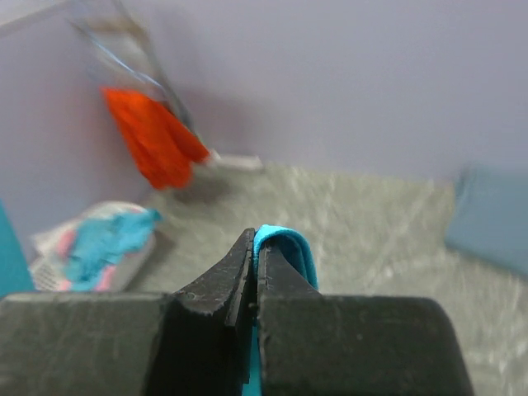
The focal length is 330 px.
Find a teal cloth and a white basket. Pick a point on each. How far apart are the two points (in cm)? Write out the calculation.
Teal cloth: at (103, 241), depth: about 78.1 cm
White basket: at (46, 268), depth: about 79.9 cm
Offset across the image: about 16.8 cm
Depth offset = 79.9 - 78.1 = 1.8 cm
Distance = sqrt(offset across the image^2 + depth offset^2) = sqrt(16.8^2 + 1.8^2) = 16.9 cm
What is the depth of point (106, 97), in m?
0.78
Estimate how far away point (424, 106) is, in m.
0.65
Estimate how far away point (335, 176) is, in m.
0.88
